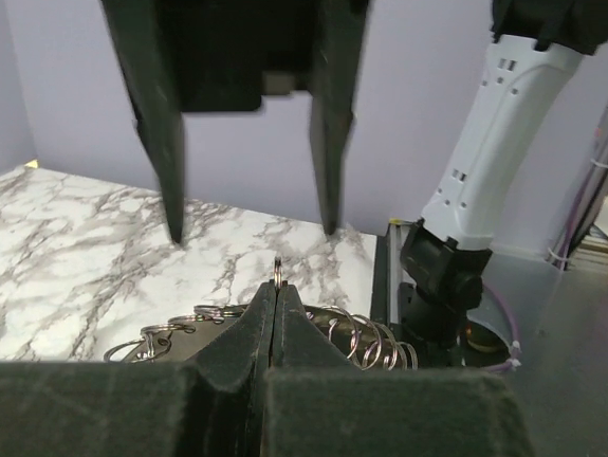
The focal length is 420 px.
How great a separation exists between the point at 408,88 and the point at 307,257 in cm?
31.8

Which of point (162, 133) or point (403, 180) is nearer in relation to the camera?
point (162, 133)

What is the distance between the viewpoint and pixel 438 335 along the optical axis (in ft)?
1.575

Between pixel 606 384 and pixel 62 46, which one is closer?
pixel 606 384

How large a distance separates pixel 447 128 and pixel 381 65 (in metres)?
0.151

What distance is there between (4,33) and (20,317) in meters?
0.574

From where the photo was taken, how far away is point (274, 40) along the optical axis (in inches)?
7.02

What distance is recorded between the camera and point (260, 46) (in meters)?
0.179

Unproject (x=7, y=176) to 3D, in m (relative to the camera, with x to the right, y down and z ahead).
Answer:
(-0.556, -0.098, 0.764)

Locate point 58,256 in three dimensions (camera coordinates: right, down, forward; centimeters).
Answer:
(-34.1, 3.9, 56.4)

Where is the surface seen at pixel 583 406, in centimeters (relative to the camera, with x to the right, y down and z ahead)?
(30.5, 19.5, 44.6)

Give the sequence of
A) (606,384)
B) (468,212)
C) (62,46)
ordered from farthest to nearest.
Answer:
(62,46)
(606,384)
(468,212)

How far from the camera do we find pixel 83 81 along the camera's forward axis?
0.769 m

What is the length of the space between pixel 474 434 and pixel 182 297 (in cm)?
52.5

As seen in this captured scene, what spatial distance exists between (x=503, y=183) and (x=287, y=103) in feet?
1.399

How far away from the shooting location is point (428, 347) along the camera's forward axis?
0.481m

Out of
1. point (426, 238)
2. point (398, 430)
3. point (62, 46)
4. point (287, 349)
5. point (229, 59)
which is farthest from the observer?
point (62, 46)

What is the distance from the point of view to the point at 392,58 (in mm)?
661

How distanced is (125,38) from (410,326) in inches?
17.63

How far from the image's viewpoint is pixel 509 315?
57.2 cm

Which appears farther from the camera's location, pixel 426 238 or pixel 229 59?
pixel 426 238

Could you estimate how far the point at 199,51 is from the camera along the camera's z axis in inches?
6.95

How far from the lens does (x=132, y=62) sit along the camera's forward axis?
0.138 metres
